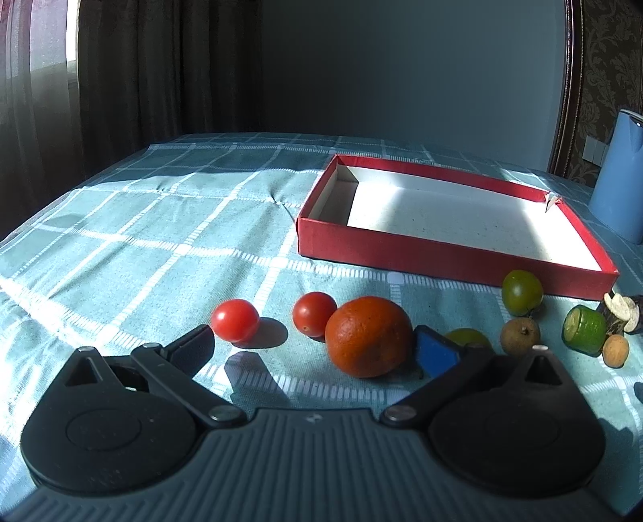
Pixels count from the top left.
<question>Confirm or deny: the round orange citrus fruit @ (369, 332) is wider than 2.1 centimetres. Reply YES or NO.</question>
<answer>YES.</answer>
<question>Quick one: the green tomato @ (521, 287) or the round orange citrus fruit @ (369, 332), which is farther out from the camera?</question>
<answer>The green tomato.</answer>
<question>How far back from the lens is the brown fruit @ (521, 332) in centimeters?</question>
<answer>~14.6 centimetres.</answer>
